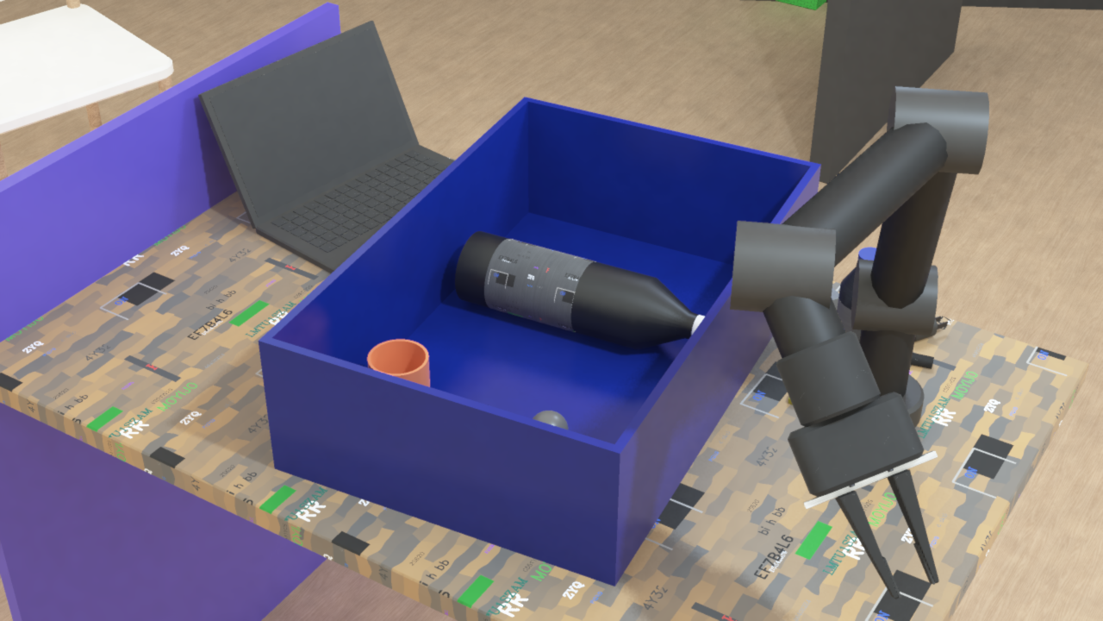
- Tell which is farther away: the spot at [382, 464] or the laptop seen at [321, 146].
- The laptop seen at [321, 146]
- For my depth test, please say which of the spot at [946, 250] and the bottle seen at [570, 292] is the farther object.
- The spot at [946, 250]
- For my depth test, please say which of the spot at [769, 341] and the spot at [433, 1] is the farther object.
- The spot at [433, 1]
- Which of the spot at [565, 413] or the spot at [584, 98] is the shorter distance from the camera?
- The spot at [565, 413]
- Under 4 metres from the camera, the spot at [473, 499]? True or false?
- True
